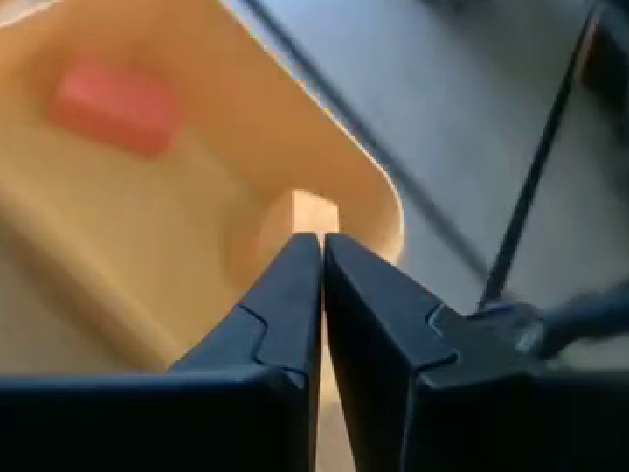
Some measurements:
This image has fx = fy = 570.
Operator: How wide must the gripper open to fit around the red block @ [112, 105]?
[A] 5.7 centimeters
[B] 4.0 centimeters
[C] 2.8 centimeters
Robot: [B]
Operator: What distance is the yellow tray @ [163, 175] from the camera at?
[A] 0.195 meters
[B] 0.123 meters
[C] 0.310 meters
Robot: [C]
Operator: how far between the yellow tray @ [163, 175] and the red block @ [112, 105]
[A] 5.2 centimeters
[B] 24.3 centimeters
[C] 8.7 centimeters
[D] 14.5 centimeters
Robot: [A]
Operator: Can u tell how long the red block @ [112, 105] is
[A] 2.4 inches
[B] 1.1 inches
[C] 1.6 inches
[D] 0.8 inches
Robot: [A]
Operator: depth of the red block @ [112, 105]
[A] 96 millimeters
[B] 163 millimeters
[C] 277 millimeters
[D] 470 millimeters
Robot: [C]
